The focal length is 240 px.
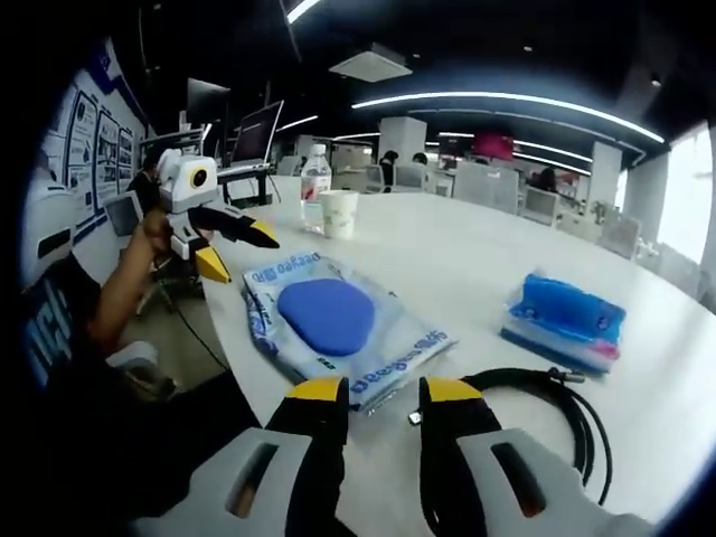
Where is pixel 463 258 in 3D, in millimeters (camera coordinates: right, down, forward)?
(141, -23, 389)

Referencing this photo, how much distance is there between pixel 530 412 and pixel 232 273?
369 mm

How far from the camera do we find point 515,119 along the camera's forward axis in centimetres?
363.8

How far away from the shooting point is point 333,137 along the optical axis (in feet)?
15.882

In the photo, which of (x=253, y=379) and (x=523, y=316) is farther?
(x=523, y=316)

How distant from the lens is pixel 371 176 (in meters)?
3.755

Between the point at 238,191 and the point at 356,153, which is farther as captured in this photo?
the point at 356,153

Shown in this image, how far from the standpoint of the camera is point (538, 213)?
223.7 centimetres

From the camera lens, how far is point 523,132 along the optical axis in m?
3.701

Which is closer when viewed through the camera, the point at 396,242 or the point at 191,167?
the point at 191,167

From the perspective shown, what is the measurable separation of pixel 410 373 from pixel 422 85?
4682mm

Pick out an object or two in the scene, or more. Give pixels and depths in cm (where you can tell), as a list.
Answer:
- cable [565,412]
- packet [336,319]: 19.7 cm
- tissue pack [565,313]: 17.9 cm
- cup [338,213]: 40.4 cm

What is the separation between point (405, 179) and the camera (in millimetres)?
3104

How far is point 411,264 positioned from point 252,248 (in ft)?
0.886

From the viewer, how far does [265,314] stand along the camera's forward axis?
0.195m

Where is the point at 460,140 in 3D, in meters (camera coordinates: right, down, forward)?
(1.278, -2.129, 3.259)

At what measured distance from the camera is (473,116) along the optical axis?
3979 millimetres

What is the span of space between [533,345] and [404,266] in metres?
0.207
